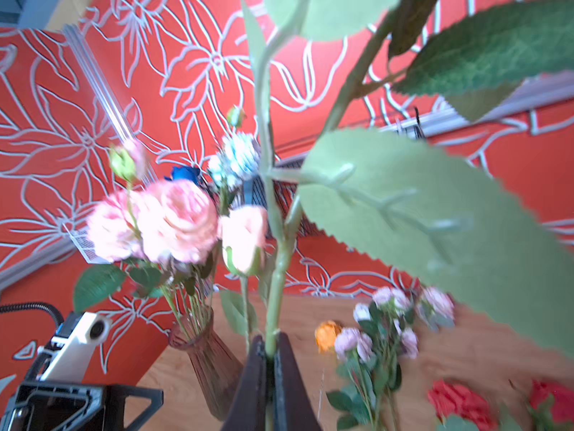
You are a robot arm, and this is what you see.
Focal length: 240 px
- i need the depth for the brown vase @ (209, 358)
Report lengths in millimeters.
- 475 millimeters.
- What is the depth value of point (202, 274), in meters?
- 0.400 meters.
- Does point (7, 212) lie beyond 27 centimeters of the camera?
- Yes.
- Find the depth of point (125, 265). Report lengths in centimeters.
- 24.2 centimeters.
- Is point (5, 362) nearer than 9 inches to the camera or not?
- No.
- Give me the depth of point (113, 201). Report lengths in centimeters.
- 21.6 centimeters.
